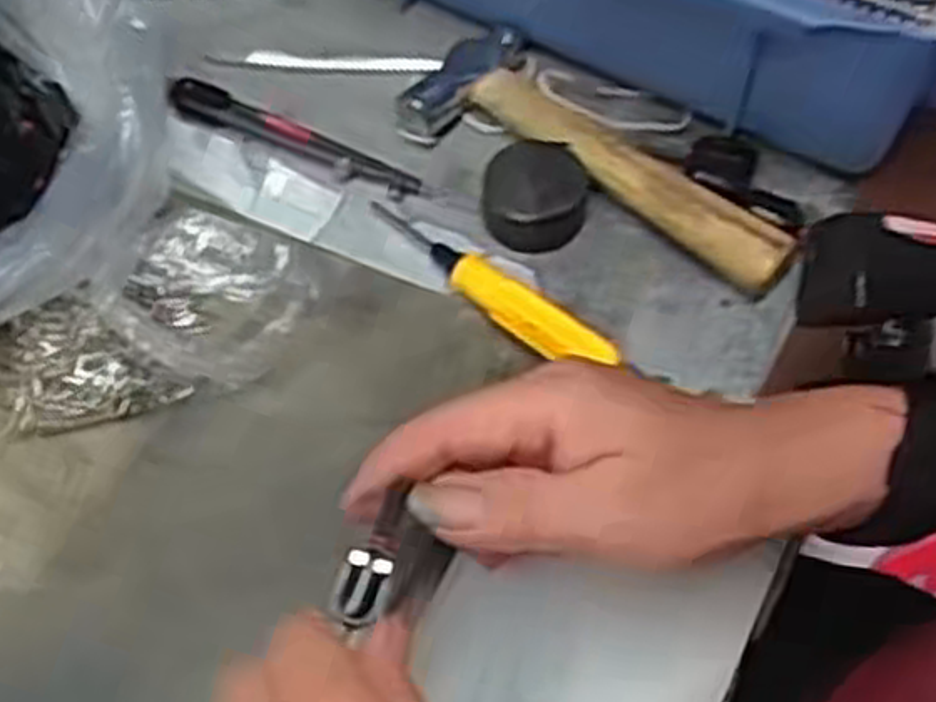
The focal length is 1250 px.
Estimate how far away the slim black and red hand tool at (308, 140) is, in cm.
49.2
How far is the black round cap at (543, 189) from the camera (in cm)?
46.7
